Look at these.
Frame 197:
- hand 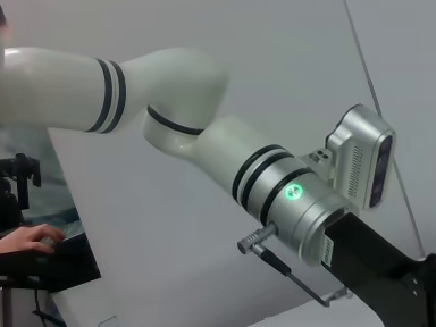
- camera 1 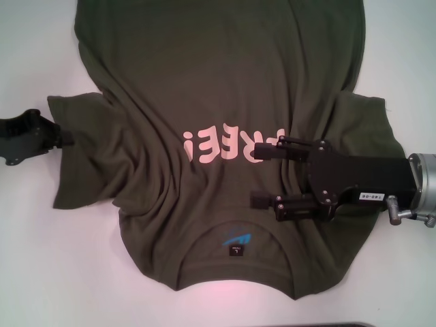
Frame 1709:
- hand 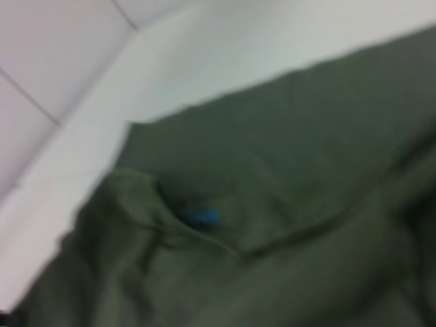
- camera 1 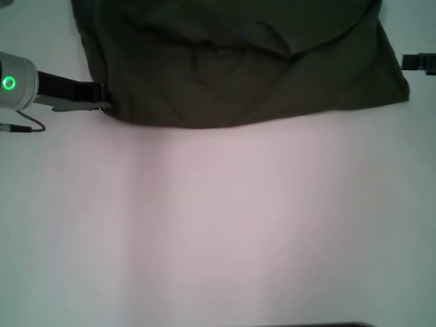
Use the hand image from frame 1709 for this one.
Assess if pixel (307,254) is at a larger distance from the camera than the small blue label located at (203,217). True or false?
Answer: false
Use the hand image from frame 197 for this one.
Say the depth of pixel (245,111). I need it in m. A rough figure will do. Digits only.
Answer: 0.87
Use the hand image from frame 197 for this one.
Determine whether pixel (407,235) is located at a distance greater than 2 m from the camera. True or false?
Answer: false
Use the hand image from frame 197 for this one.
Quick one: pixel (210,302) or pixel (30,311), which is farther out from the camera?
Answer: pixel (30,311)
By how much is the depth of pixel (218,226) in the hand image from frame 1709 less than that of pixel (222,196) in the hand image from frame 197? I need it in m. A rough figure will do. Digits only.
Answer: 0.44
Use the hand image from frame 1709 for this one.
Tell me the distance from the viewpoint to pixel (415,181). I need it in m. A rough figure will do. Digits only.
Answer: 0.33
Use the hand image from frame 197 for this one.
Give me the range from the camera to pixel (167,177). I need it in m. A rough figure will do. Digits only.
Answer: 0.86
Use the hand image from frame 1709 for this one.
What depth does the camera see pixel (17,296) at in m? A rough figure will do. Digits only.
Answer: 0.59
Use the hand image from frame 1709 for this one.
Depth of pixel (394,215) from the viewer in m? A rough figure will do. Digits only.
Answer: 0.32
